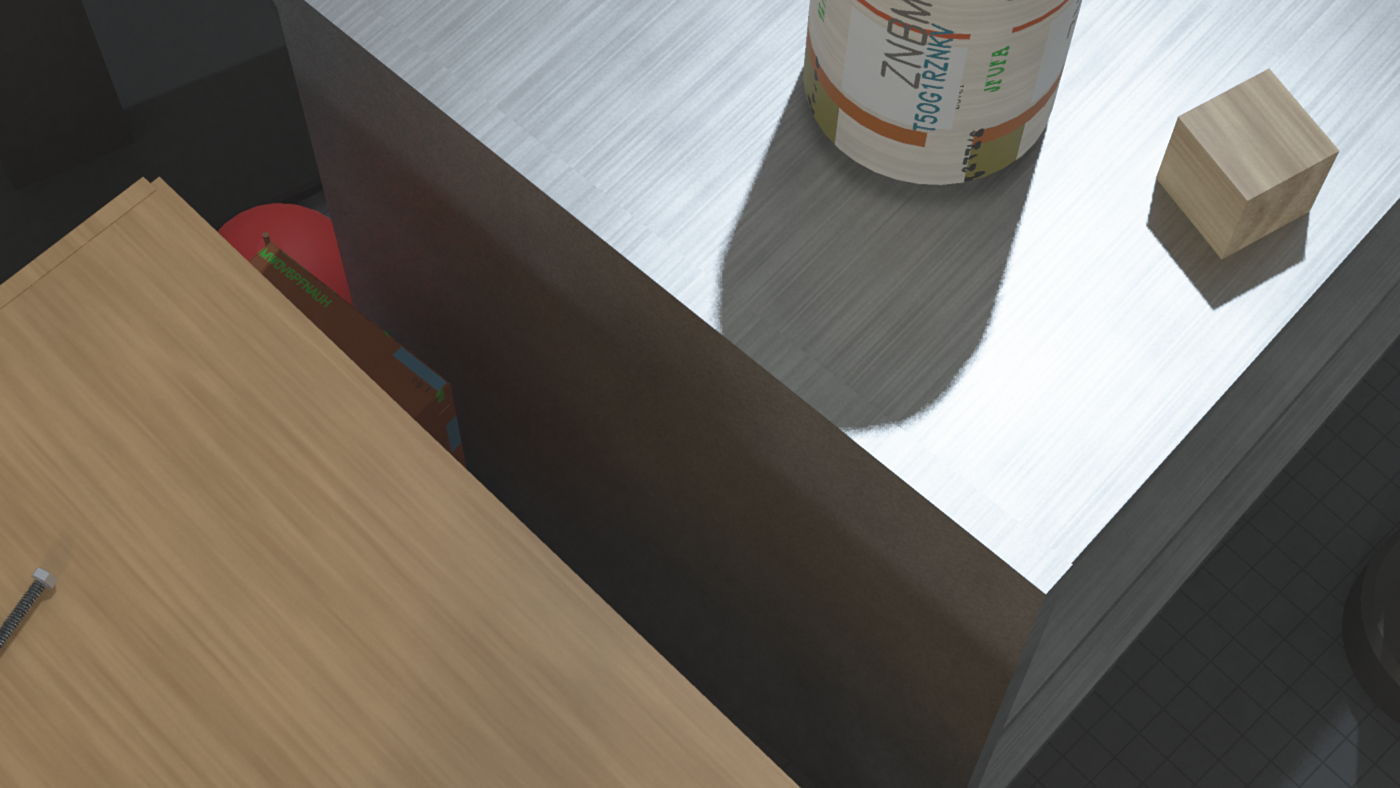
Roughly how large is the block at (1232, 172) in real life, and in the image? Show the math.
Real span ≈ 4.3 cm
Edges: (1184, 211), (1306, 113)
Span in the image = √((1306 - 1184)² + (211 - 113)²) = 156 px
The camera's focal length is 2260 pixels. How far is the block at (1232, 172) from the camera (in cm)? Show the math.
Depth = focal length · real span / span in the image = 2260 · 4.3 / 156 = 62.3 cm
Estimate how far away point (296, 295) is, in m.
0.77
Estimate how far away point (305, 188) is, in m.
0.98
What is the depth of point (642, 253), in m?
0.64
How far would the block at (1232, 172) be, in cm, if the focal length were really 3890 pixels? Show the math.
Depth = focal length · real span / span in the image = 3890 · 4.3 / 156 = 107.2 cm
